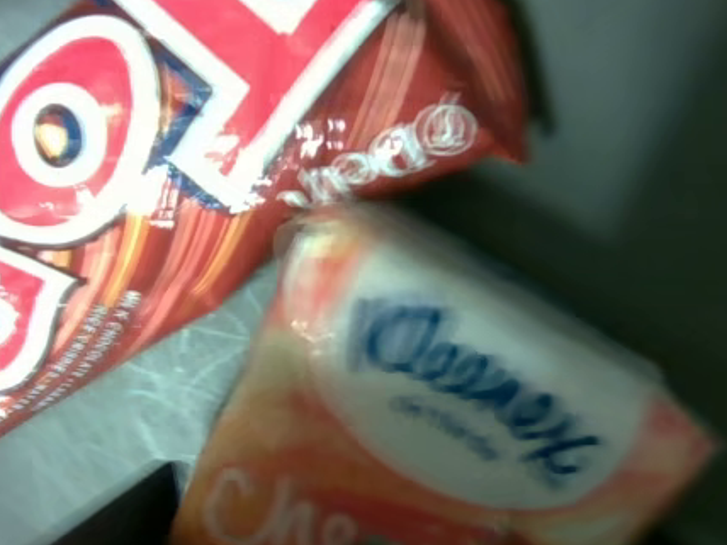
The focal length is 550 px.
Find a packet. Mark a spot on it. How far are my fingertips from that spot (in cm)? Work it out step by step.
Where the fingertips would meet: at (356, 492), depth ≈ 9.5 cm
Packet: at (197, 112), depth ≈ 6.7 cm
Forward = object depth − fingertip depth = 6.7 − 9.5 = -2.8 cm
Right of the fingertips ≈ -1.9 cm
Down from the fingertips ≈ -5.6 cm
Distance = √(forward² + right² + down²) = √((-2.8)² + (-1.9)² + (-5.6)²) = 6.5 cm
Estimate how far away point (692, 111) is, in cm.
7.9
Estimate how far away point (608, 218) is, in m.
0.08
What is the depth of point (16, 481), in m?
0.11
